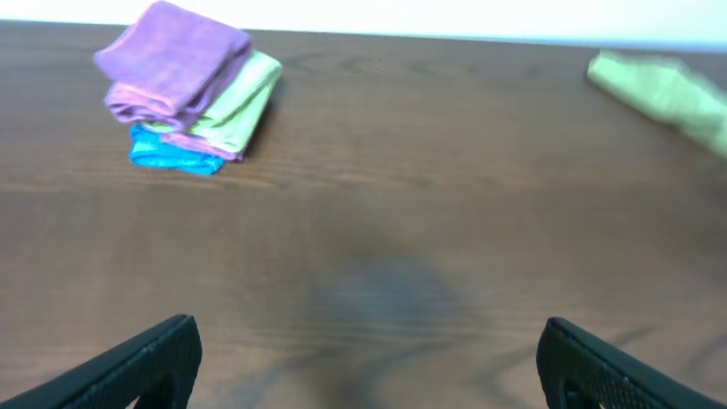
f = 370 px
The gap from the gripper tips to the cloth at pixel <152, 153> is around 0.399 meters.
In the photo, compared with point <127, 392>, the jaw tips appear higher.
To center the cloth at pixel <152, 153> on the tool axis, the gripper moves 0.236 meters to the left and 0.055 meters down.
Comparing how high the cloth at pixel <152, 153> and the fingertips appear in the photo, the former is higher.
